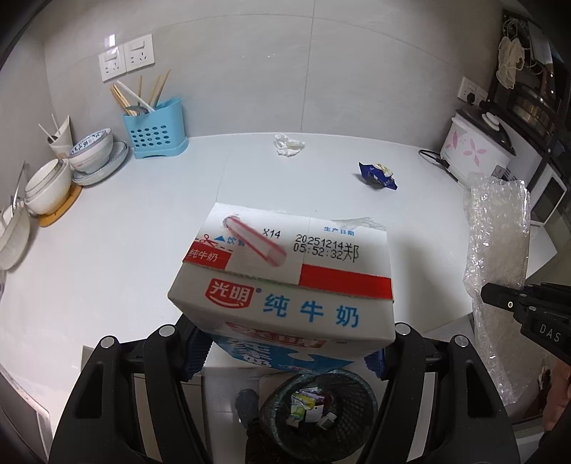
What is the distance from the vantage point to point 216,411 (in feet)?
2.346

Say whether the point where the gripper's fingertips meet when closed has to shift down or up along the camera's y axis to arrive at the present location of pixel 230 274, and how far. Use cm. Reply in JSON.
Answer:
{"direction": "up", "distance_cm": 2.3}

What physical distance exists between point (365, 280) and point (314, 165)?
43.6cm

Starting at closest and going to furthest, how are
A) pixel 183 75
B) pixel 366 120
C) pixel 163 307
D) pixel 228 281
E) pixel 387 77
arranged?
pixel 228 281, pixel 163 307, pixel 183 75, pixel 387 77, pixel 366 120

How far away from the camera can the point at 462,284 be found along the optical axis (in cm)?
28.8

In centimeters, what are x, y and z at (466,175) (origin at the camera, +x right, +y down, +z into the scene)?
(53.4, -17.1, 45.9)

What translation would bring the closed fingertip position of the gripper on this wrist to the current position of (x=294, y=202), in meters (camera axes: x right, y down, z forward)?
(0.020, -0.090, 0.252)

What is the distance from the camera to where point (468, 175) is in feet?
1.486

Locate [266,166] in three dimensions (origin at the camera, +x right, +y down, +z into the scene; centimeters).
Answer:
(-3.7, -14.5, 45.2)

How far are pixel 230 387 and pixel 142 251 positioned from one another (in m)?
0.833

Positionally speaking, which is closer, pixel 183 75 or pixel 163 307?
pixel 163 307

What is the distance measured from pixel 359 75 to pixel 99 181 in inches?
28.85

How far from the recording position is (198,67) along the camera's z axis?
0.382 metres

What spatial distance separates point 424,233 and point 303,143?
1.096ft

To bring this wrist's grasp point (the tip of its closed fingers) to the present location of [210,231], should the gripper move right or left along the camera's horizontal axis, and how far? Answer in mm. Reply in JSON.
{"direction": "left", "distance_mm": 26}

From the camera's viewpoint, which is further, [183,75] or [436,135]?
[436,135]

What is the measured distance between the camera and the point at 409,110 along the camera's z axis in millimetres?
506

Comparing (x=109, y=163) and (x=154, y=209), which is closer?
(x=154, y=209)

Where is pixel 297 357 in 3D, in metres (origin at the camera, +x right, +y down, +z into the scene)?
(0.006, 0.053, 0.085)

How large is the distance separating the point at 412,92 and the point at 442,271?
50.9 cm

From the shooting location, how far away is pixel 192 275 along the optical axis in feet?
0.211

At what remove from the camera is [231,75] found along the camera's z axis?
416 mm

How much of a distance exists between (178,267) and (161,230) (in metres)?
0.086

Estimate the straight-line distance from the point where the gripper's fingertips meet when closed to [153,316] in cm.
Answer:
21.4

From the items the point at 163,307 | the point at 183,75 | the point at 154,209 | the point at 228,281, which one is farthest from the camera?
the point at 183,75

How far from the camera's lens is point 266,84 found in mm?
447

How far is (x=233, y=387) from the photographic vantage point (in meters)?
0.802
